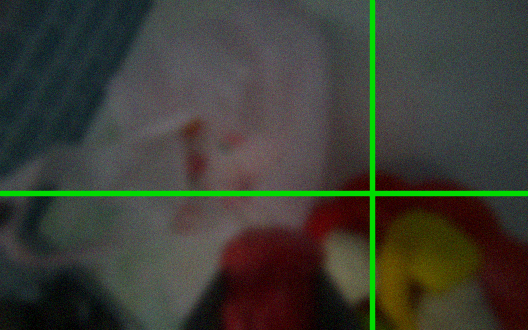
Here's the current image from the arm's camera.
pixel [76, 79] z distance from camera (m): 0.49
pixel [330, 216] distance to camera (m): 0.24
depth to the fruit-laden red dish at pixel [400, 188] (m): 0.23
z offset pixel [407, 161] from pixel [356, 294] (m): 0.07
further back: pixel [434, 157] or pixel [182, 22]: pixel [182, 22]
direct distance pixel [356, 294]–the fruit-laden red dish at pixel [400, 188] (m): 0.13
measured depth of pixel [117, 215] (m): 0.39
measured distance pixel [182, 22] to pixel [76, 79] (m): 0.31
